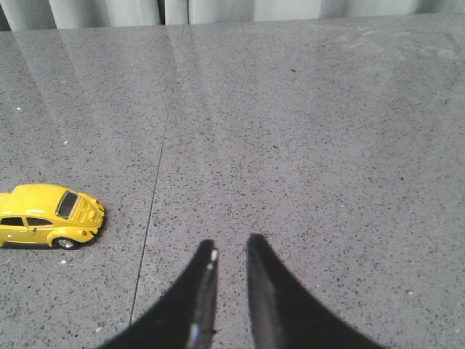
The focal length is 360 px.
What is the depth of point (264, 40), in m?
0.587
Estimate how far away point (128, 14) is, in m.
0.638
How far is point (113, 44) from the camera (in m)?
0.594
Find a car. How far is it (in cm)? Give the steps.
Position in the image: (57, 216)
Opposite edges: (50, 246), (53, 185)
Apparent size = sqrt((53 - 50)^2 + (246 - 185)^2) = 61 px
True size: about 5.0 cm
Depth = focal length * true size / apparent size = 360 * 5.0 / 61 = 29.5 cm
